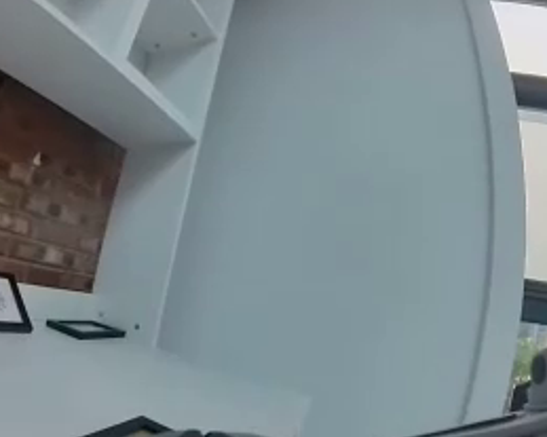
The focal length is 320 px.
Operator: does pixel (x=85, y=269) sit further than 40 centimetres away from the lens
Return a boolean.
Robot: True
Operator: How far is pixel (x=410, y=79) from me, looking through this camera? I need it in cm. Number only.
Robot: 99.2
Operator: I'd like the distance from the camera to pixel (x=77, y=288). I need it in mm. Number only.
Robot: 757
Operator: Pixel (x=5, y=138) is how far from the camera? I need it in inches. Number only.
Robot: 21.6
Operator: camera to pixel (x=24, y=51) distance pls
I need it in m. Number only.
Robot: 0.436
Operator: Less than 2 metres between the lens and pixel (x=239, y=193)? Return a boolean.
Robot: True
